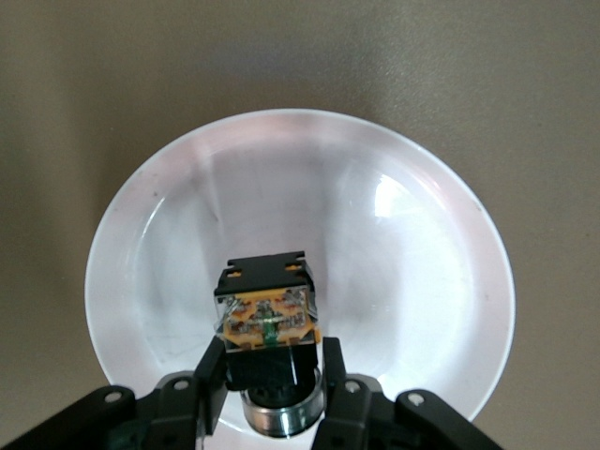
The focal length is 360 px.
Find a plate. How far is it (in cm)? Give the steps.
Position in the image: (403, 246)
Opposite edges: (92, 244), (510, 272)
Span in pixels = sqrt((510 - 92)^2 + (272 - 244)^2) = 419 px
True span: about 17.7 cm
Depth = focal length * true span / span in pixels = 360 * 17.7 / 419 = 15.2 cm
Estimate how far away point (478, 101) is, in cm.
14.5
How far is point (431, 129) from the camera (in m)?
0.149
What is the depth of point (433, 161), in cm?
13.7
